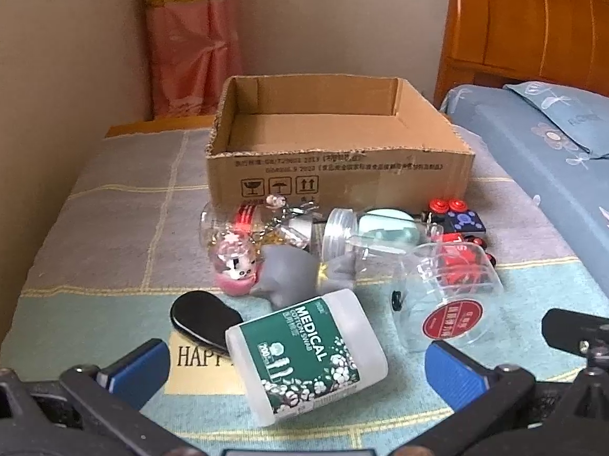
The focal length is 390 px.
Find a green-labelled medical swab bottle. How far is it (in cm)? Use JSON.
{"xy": [308, 360], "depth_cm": 21.7}
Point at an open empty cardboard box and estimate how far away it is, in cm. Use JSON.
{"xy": [334, 160], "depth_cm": 33.2}
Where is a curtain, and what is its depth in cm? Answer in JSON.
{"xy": [193, 29], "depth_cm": 82.1}
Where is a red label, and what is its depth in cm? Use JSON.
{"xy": [450, 307], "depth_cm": 23.9}
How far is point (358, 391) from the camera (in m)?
0.25
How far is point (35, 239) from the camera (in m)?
0.42
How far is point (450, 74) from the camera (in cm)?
110.0
